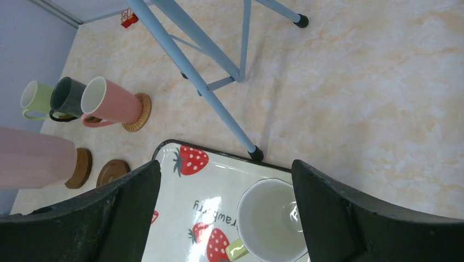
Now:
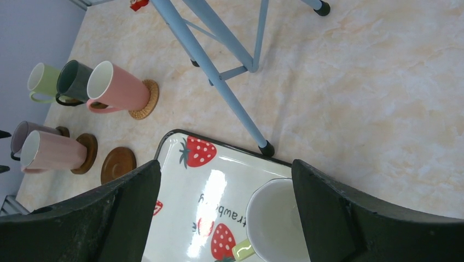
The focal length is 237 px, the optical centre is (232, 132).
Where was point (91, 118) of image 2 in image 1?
[85, 132]
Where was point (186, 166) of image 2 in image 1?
[180, 175]
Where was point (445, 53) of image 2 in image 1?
[411, 58]
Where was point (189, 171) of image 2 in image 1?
[183, 179]
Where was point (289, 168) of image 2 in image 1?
[279, 171]
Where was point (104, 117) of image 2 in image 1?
[98, 131]
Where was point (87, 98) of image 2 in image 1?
[81, 113]
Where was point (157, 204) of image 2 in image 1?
[154, 213]
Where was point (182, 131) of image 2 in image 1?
[175, 141]
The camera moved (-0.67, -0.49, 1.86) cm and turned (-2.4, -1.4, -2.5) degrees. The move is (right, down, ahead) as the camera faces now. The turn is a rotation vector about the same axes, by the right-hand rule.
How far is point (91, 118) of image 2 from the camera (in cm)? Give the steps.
Same point in image 1: (85, 132)
Lens distortion: small
With the camera's turn undone = (85, 132) rotated by (2.4, 1.4, 2.5) degrees = (93, 116)
Disparity in x = 93 - 91 = 2 px, too small to triangulate
Depth: about 65.0 cm
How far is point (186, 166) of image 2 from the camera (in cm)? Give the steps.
Same point in image 1: (180, 175)
Lens distortion: small
With the camera's turn undone = (180, 175) rotated by (2.4, 1.4, 2.5) degrees = (185, 162)
Disparity in y = 162 - 166 = -4 px, too small to triangulate
Depth: about 43.8 cm
